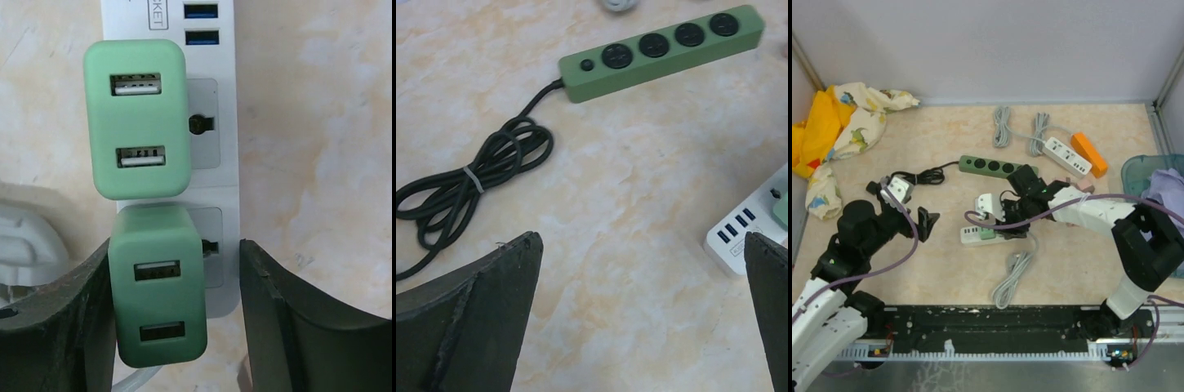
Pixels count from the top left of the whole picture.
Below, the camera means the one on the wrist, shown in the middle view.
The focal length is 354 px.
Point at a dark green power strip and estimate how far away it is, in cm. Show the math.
Pixel: (661, 50)
Edges: (564, 82), (762, 21)
Span in pixels = sqrt((762 - 564)**2 + (82 - 21)**2) = 207 px
Physical span ~ 24.7 cm
Depth = focal length * physical span / span in pixels = 354 * 24.7 / 207 = 42.2 cm
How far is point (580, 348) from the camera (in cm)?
30.2
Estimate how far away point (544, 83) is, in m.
0.418
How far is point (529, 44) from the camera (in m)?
0.444
